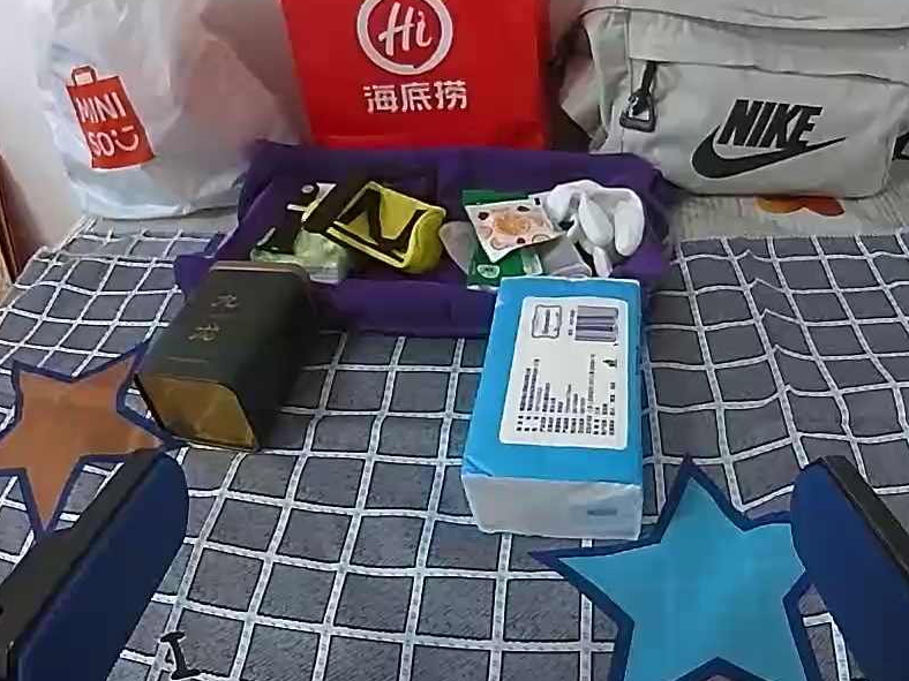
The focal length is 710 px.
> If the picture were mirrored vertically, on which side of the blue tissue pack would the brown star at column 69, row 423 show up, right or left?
left
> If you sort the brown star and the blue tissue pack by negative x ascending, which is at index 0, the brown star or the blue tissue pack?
the blue tissue pack
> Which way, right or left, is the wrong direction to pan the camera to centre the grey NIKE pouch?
left
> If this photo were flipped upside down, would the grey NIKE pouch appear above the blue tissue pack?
no
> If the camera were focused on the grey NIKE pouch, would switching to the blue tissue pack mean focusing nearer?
yes
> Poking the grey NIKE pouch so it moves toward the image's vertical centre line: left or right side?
right
